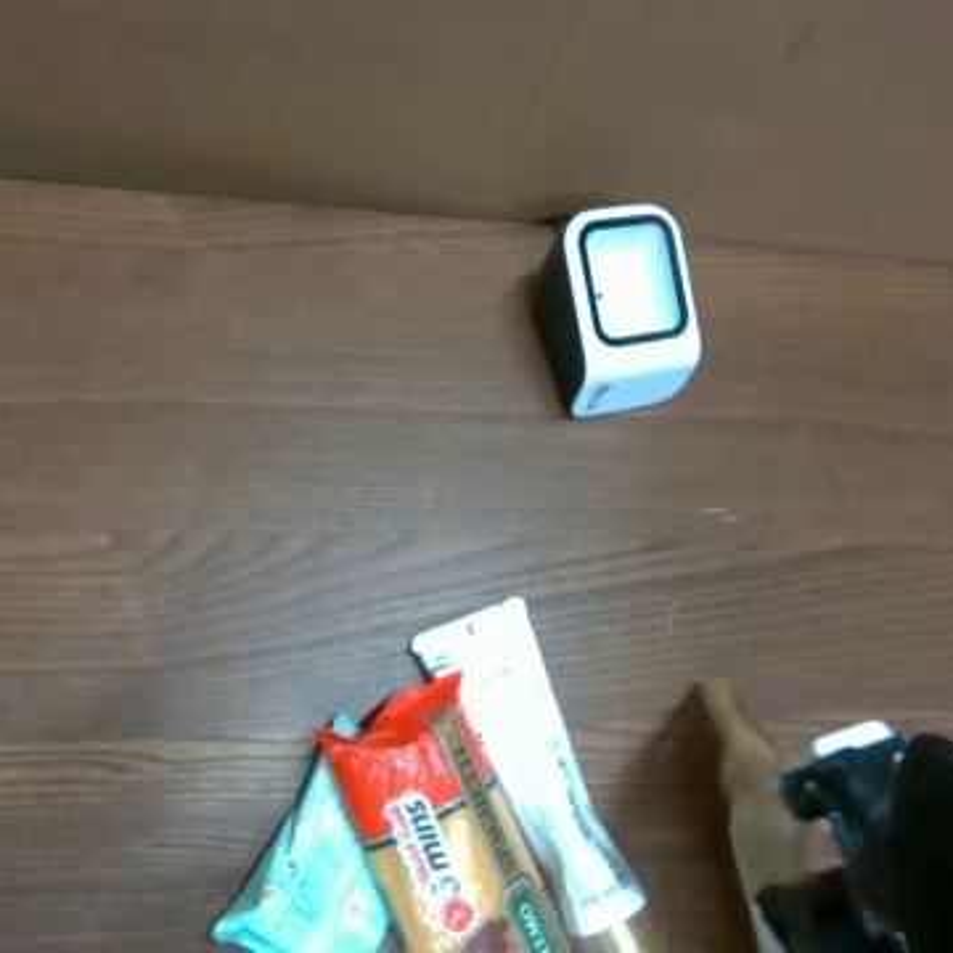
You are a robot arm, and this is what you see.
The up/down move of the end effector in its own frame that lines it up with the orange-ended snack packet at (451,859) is 30.7 cm down.
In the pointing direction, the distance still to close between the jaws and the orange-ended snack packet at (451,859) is 24.7 cm.
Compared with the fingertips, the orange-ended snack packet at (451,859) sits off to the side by 1.5 cm to the right.
